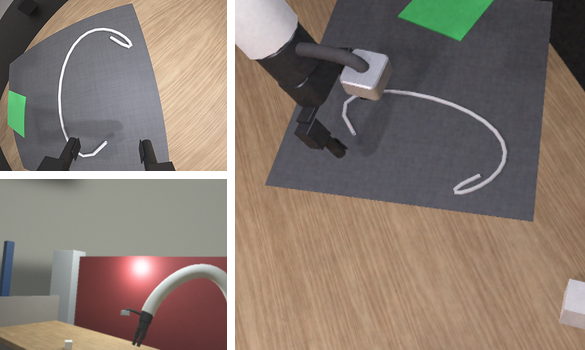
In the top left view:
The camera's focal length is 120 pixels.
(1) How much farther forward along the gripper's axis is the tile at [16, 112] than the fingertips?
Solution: approximately 4.2 inches
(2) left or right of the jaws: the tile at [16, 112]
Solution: left
